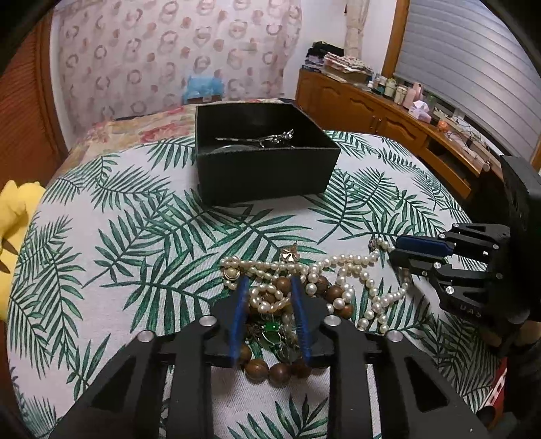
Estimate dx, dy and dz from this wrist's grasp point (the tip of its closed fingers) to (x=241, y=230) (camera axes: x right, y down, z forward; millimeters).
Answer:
(-24, -34, 43)

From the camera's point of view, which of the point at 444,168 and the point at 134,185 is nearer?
the point at 134,185

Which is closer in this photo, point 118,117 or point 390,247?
point 390,247

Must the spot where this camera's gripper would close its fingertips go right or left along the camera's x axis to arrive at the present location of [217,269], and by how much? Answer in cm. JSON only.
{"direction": "left", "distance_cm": 3.9}

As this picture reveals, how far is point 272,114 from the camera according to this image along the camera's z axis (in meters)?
0.246

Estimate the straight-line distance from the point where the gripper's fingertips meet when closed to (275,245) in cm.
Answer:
4.4

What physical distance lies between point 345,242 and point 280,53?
2145 millimetres

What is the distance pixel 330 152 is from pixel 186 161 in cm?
16.5

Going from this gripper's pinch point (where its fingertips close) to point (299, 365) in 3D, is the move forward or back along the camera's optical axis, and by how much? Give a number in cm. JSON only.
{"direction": "back", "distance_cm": 2.6}

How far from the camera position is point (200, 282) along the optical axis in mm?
140

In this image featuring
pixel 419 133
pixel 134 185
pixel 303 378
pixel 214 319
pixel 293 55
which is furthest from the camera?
pixel 293 55

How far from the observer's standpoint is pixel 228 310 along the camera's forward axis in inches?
3.33

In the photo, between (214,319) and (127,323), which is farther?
(127,323)

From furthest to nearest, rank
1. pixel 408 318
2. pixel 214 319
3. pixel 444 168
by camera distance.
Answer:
pixel 444 168 → pixel 408 318 → pixel 214 319

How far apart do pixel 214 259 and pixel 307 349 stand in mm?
107

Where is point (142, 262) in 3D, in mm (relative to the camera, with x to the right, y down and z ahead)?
(-102, 26, 142)

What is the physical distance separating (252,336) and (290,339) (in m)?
0.025

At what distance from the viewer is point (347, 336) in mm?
66

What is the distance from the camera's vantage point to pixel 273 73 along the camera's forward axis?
161.5 cm

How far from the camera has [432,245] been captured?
5.98 inches

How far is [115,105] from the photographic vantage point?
1.247 m

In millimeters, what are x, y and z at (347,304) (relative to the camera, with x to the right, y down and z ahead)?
(53, 52, 131)

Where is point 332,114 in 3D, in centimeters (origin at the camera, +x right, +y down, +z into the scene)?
(52.7, -99.1, 152.9)

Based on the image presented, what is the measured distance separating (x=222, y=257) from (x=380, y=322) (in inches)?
5.26

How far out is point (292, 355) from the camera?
0.115 meters

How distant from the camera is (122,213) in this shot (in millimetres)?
168

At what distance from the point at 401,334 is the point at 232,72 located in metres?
2.131
